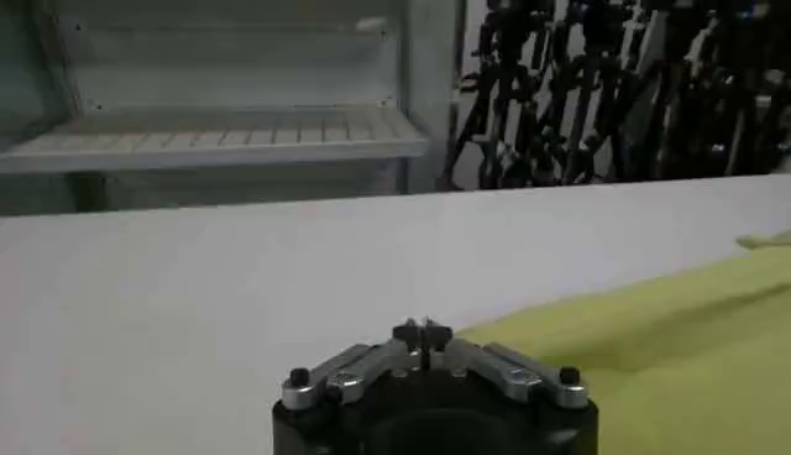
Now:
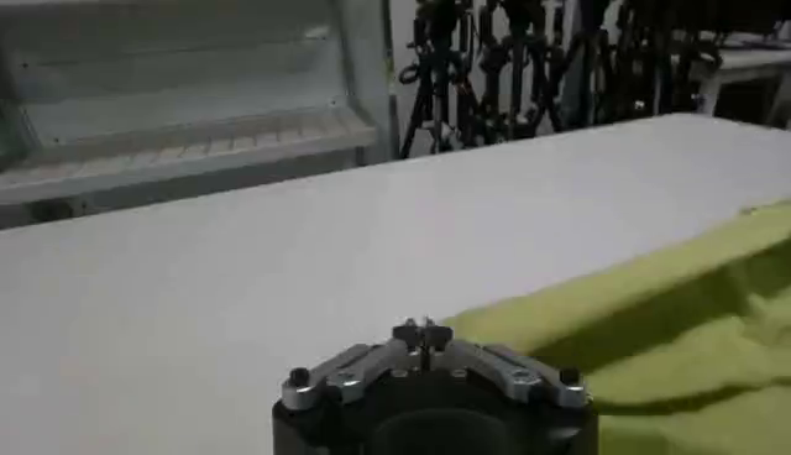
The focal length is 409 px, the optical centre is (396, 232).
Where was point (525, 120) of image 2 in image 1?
[586, 147]
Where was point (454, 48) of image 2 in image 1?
[522, 63]
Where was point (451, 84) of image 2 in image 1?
[515, 102]
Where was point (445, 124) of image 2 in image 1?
[501, 142]
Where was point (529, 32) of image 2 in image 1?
[605, 54]
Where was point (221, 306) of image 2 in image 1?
[250, 375]
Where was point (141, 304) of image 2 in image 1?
[153, 354]
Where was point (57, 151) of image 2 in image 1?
[98, 120]
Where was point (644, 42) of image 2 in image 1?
[730, 79]
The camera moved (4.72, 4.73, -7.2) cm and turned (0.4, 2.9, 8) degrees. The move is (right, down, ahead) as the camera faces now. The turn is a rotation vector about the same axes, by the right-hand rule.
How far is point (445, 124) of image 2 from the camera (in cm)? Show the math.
In image 1: (501, 142)
Lens distortion: small
Corrected for the turn = (501, 142) rotated by (-0.4, -2.9, -8) degrees = (466, 134)
Disparity in x = 466 - 445 = 21 px
Pixels from centre = 466 - 396 = 70 px
Depth = (focal length × move right - pixels from centre × move ahead) / disparity = (409 × 4.72 - 70 × (-7.2)) / 21 = (1930.48 - (-504)) / 21 = 2434.48 / 21 = 115.9 cm
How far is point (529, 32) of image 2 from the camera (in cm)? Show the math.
In image 1: (605, 54)
Lens distortion: small
Corrected for the turn = (605, 54) rotated by (-0.4, -2.9, -8) degrees = (553, 36)
Disparity in x = 553 - 529 = 24 px
Pixels from centre = 553 - 396 = 157 px
Depth = (focal length × move right - pixels from centre × move ahead) / disparity = (409 × 4.72 - 157 × (-7.2)) / 24 = (1930.48 - (-1130.4)) / 24 = 3060.88 / 24 = 127.5 cm
